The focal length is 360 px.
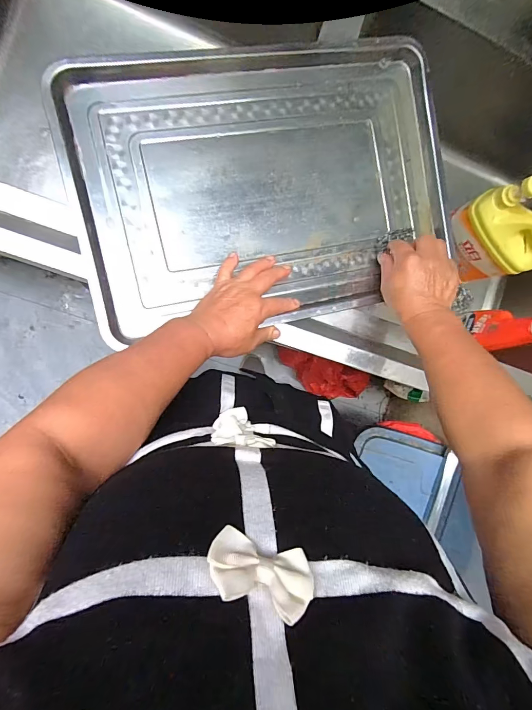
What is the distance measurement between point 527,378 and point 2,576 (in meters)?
0.729

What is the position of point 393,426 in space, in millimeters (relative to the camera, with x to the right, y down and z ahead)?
(329, 183, 919)

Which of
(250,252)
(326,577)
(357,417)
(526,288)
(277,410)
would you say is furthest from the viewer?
(357,417)

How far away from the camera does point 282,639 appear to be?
0.148 metres

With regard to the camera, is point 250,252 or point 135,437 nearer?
point 135,437

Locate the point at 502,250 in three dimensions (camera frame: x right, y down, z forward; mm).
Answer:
(395, -174, 594)

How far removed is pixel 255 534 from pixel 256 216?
38.8 cm

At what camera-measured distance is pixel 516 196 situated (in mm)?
536

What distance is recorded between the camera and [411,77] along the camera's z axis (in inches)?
19.08

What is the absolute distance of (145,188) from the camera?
0.429 meters

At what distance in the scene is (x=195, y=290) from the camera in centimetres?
44.3

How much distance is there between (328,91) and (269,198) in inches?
6.69

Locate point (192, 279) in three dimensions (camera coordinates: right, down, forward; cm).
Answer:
(-9.2, -9.3, 44.3)

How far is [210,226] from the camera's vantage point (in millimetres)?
447

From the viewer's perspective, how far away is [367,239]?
48.9cm

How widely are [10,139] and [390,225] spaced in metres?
0.666

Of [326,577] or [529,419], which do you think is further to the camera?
[529,419]

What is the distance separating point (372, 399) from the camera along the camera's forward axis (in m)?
1.377

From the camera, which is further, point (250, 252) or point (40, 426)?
point (250, 252)

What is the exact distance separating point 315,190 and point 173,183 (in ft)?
0.606

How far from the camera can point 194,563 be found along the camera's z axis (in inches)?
6.39

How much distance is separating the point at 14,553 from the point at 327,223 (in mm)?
461

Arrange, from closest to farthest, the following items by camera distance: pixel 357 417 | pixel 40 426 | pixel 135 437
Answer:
1. pixel 40 426
2. pixel 135 437
3. pixel 357 417
